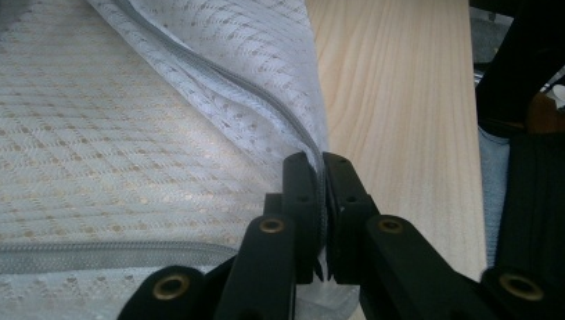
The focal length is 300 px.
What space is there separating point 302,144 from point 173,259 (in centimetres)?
5.6

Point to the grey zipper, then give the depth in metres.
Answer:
(220, 82), 0.129 metres

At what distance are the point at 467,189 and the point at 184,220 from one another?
0.384 feet

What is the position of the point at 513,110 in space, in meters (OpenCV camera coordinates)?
(0.265, -0.057, 0.340)

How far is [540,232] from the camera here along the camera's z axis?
0.161 metres

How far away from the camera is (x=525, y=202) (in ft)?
0.563

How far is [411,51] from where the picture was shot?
0.161m

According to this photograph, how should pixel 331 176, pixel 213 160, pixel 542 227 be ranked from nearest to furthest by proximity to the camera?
1. pixel 331 176
2. pixel 213 160
3. pixel 542 227

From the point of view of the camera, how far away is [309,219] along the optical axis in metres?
0.074

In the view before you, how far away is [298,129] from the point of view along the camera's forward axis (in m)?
0.108

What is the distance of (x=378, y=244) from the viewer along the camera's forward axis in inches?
2.47

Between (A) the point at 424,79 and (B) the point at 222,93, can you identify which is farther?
(A) the point at 424,79

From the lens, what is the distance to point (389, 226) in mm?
69

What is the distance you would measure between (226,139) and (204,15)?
7.1 centimetres

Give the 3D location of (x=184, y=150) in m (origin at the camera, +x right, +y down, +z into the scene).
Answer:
(-0.037, -0.004, 0.115)

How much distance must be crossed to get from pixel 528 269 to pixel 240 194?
0.154m

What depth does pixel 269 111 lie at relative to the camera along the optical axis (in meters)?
0.117

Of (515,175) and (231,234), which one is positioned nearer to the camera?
(231,234)
